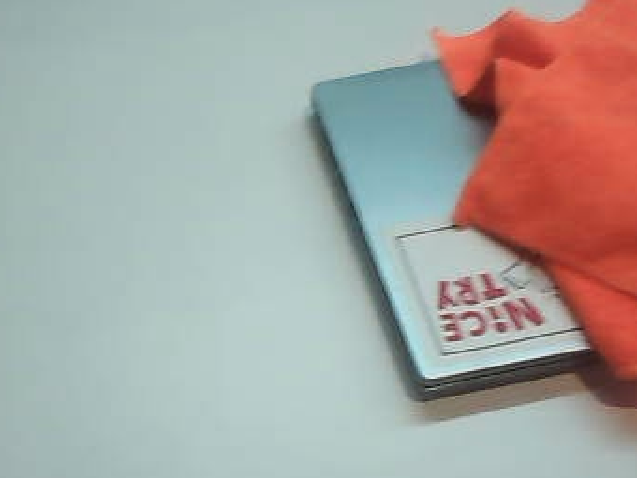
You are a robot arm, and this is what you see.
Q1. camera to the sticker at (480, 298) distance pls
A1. 42.7 centimetres

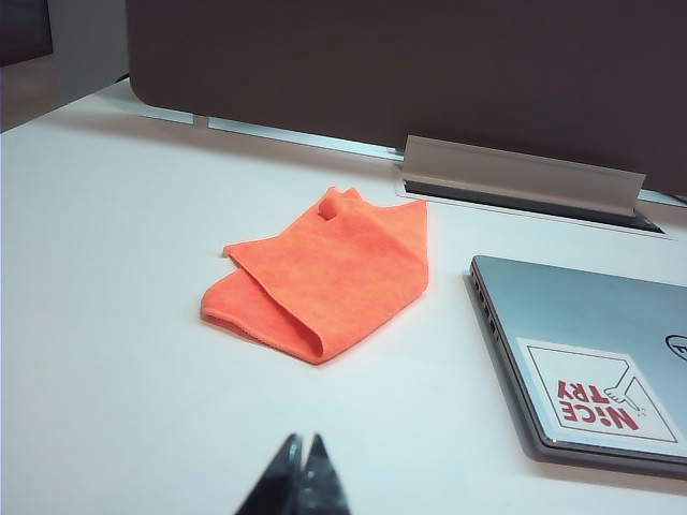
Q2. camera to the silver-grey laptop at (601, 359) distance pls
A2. 36.3 centimetres

